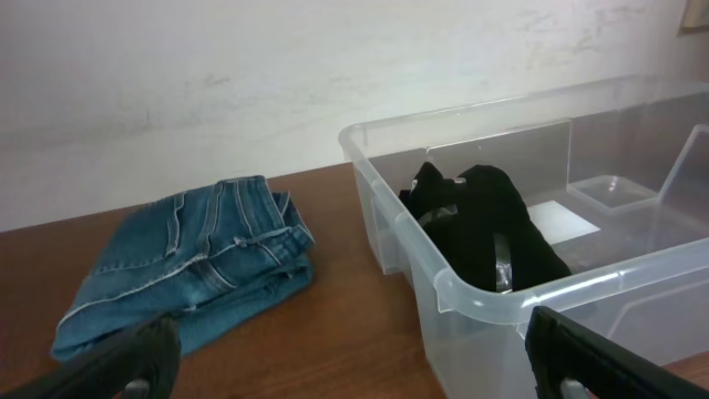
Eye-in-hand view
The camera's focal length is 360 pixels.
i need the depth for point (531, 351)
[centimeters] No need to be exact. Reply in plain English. Point (531, 351) lies at roughly 9 cm from the camera.
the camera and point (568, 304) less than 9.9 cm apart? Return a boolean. false
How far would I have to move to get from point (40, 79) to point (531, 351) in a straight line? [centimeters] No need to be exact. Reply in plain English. Between point (40, 79) and point (531, 351), the distance is 64 cm.
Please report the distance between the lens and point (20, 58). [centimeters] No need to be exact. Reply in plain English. Point (20, 58) has a depth from the camera of 46 cm.
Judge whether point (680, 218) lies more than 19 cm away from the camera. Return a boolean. true
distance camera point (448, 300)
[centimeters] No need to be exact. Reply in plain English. In camera coordinates, point (448, 300) has a depth of 16 cm.
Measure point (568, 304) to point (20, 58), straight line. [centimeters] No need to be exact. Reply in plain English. Between point (568, 304) and point (20, 58), the distance is 65 cm.
